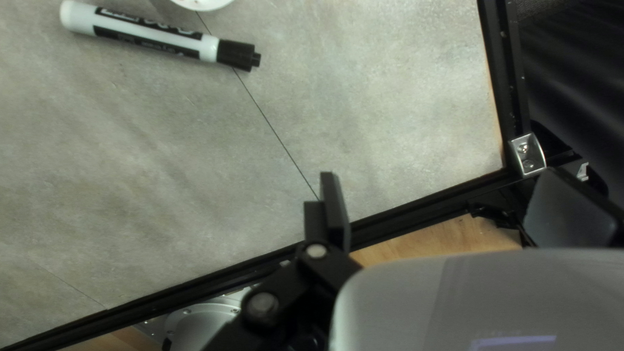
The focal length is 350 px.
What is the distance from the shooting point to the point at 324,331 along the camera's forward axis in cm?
10.8

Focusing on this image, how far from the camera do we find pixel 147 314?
0.38 meters

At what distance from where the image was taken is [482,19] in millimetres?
230

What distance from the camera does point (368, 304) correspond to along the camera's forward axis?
0.239ft

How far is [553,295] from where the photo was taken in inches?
2.81

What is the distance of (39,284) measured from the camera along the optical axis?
1.176ft

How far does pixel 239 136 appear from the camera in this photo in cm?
26.8

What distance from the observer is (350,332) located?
0.226 feet

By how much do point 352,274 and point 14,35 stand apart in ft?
0.84

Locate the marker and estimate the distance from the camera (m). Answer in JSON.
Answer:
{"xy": [149, 32], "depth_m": 0.207}

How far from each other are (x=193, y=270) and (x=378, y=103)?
248 mm

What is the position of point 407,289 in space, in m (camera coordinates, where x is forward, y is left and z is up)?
(0.075, -0.021, -0.024)

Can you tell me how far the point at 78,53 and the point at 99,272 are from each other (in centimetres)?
22.7

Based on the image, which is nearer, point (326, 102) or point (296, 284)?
point (296, 284)

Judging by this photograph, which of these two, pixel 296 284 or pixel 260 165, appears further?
pixel 260 165

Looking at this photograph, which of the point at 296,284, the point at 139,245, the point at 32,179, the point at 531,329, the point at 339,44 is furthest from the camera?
the point at 139,245

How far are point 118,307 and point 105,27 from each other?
0.31m

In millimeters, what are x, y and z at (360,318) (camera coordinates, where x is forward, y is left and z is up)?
(70, -10, -28)
